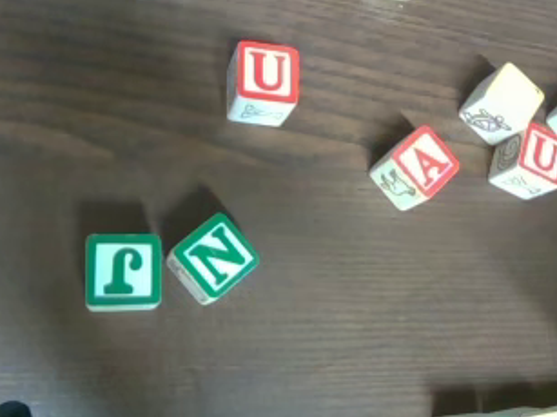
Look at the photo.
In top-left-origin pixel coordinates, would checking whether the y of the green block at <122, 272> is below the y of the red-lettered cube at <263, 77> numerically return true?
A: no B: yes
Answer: A
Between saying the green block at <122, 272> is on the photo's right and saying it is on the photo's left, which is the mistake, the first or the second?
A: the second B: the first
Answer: B
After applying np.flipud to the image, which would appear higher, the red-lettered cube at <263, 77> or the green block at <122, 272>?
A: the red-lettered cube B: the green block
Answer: B
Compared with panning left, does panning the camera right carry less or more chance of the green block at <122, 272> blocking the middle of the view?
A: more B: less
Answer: B
